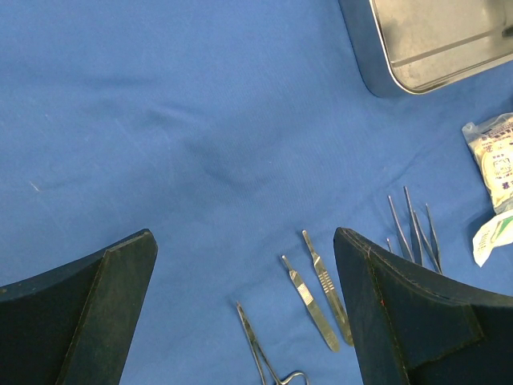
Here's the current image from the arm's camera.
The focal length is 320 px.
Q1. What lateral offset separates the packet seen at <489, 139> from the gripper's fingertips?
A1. right 0.240 meters

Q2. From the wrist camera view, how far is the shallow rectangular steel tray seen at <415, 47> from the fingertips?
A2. approximately 0.281 meters

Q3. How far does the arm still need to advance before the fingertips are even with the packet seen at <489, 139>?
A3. approximately 0.161 meters

